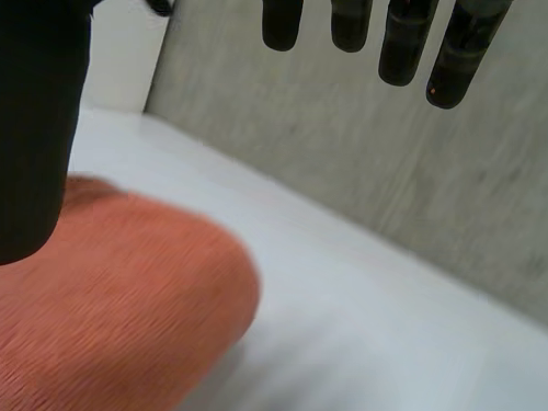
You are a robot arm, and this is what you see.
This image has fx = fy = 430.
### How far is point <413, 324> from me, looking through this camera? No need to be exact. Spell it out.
Seventeen inches

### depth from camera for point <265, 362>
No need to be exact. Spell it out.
Eleven inches

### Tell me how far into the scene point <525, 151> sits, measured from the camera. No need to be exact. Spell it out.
Twenty-three inches

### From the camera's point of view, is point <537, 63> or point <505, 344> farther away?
Point <537, 63>

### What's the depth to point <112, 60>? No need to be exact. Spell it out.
Thirty-three inches

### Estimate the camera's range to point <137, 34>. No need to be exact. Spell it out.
Thirty-three inches

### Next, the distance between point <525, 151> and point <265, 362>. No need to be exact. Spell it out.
Nineteen inches

